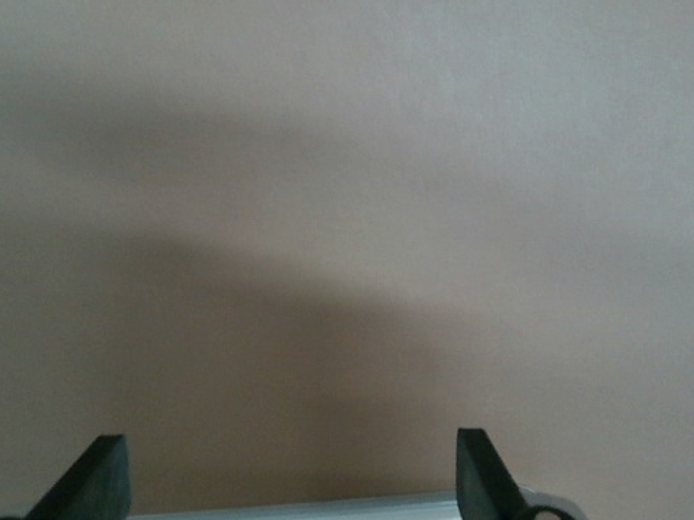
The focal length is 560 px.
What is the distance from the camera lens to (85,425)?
337 millimetres

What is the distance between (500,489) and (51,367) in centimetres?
29.0

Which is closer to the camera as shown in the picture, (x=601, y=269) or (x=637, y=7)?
(x=637, y=7)

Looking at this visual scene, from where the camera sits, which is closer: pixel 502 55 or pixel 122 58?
pixel 122 58

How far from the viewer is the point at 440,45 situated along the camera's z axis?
29.2 centimetres

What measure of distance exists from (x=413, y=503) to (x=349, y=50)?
0.929 ft

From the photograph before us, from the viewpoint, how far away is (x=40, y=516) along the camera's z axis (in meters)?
0.115

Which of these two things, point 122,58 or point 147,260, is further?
point 147,260

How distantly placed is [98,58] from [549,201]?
26.0 centimetres

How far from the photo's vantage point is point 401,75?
29.5 centimetres

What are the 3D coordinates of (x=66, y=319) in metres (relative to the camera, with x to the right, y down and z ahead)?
(-0.161, 0.034, 0.316)

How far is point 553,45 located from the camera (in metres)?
0.299

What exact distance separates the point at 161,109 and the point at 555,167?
221 mm

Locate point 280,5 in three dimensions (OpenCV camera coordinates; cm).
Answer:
(-3.4, -13.1, 27.7)

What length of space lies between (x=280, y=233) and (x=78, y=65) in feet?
0.449

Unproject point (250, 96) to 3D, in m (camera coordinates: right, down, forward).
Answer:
(-0.051, -0.086, 0.290)

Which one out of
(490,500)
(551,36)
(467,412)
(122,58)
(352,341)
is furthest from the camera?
(467,412)

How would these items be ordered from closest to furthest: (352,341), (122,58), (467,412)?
(122,58) → (352,341) → (467,412)

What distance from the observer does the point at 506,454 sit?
0.375m

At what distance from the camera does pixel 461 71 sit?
0.297 m

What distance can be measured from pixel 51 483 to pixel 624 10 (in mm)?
436

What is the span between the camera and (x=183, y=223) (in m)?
0.306

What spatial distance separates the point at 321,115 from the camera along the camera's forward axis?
29.7 centimetres
